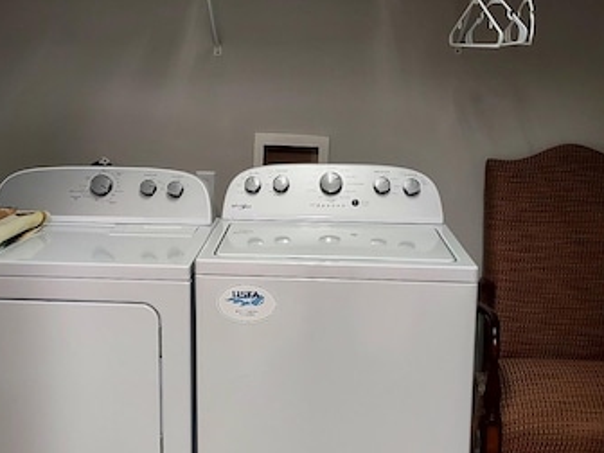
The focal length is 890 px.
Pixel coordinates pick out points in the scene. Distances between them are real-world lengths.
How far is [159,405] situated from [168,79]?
3.82 feet

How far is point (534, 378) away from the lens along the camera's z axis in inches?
97.5

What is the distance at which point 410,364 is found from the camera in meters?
2.09

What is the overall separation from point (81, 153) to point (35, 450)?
109 cm

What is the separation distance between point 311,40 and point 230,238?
2.70 ft

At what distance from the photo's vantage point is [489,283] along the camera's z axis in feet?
9.14

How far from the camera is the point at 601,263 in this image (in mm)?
2762

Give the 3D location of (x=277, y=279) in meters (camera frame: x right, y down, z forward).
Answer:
(-0.06, 0.12, 2.06)

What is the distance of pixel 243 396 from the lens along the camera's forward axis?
2.12 meters

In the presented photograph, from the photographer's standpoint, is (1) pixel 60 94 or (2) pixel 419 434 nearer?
(2) pixel 419 434

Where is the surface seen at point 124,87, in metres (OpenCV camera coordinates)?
(-0.58, -0.46, 2.85)

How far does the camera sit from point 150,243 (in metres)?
2.29

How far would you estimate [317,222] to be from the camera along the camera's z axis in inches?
99.2

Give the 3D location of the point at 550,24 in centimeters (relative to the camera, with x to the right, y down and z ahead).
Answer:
(76, -62, 280)

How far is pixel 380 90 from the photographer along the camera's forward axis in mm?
2841

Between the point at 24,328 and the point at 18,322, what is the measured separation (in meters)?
0.02

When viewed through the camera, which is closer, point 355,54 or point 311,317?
point 311,317

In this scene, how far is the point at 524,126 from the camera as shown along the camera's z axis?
2860 millimetres

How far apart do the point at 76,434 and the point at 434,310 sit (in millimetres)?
914

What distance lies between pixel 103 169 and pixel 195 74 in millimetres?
486
